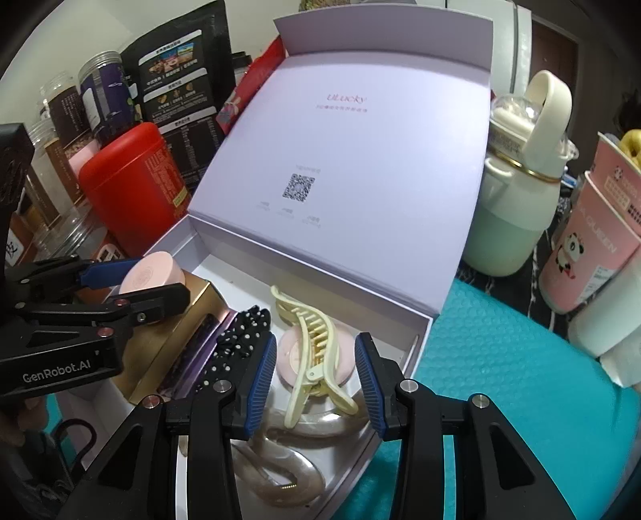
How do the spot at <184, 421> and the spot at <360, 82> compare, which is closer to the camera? spot at <184, 421>
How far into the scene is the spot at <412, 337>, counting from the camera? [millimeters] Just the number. 143
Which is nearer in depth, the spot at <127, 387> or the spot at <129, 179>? spot at <127, 387>
